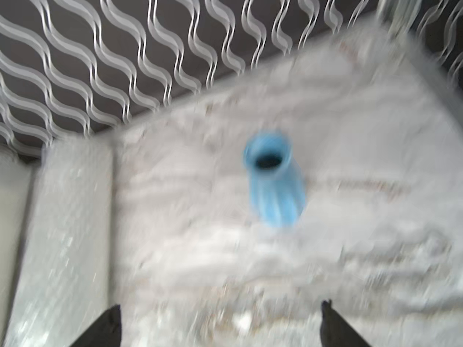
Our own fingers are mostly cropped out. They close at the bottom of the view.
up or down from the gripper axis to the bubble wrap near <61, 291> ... down
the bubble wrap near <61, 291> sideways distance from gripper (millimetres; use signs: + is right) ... -176
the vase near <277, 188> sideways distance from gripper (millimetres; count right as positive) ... 44
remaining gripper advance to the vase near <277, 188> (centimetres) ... 13.0
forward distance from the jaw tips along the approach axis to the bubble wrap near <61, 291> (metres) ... 0.125
